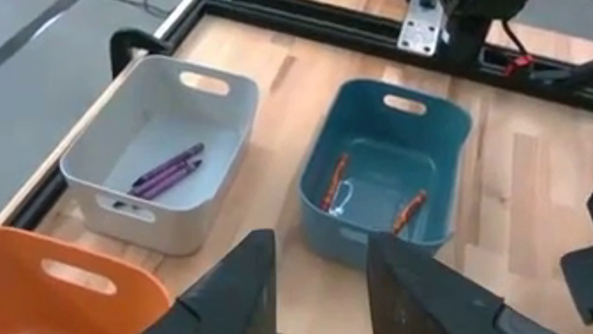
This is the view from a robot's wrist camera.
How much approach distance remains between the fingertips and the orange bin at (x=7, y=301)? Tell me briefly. 280 mm in the pointing direction.
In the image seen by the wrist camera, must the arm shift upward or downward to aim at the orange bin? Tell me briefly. Camera frame says down.
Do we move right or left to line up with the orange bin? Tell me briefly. The orange bin? left.
